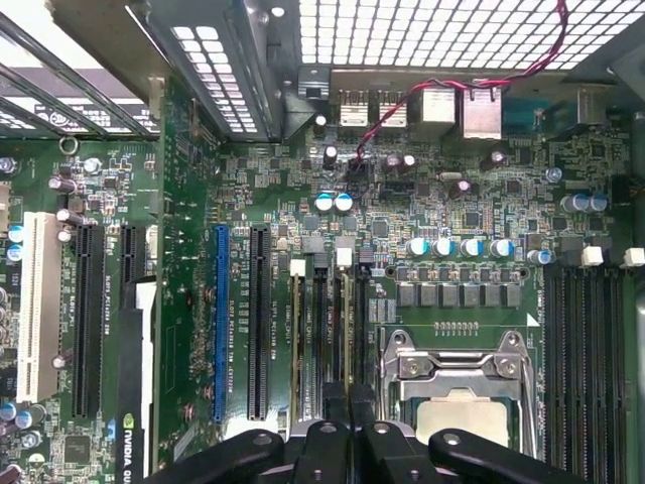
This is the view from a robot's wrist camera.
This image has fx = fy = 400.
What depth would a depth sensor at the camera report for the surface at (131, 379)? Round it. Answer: I'd estimate 5 in.
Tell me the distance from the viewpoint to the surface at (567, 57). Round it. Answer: I'd estimate 6 in.
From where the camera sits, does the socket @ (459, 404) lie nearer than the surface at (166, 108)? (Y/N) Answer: N
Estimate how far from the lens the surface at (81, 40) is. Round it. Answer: Close to 4 in.
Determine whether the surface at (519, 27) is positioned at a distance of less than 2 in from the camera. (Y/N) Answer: N
